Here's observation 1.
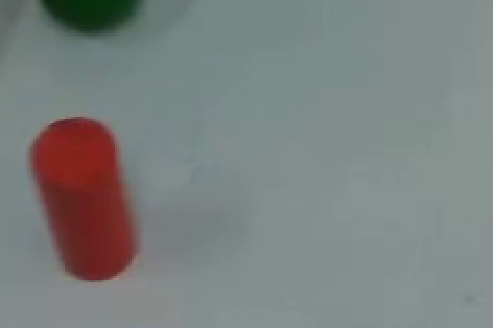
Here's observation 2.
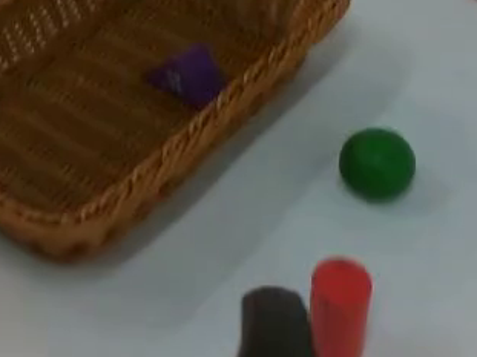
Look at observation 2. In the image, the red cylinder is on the right.
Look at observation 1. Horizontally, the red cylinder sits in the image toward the left.
